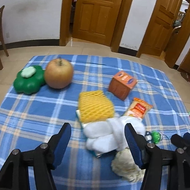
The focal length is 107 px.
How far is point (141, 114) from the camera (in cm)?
20.3
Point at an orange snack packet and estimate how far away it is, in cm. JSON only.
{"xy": [138, 110], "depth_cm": 20.9}
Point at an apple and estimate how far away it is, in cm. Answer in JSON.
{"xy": [59, 74], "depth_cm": 20.1}
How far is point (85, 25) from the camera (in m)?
1.612
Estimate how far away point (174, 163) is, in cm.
5.0
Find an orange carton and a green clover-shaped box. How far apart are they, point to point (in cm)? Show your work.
Orange carton: pixel (122, 84), depth ~ 22.1 cm
Green clover-shaped box: pixel (28, 81), depth ~ 20.1 cm
Gap across the image ~ 20.9 cm
Depth gap = 22.1 - 20.1 = 2.0 cm
Distance = sqrt(gap across the image**2 + depth gap**2) = sqrt(20.9**2 + 2.0**2) = 21.0 cm
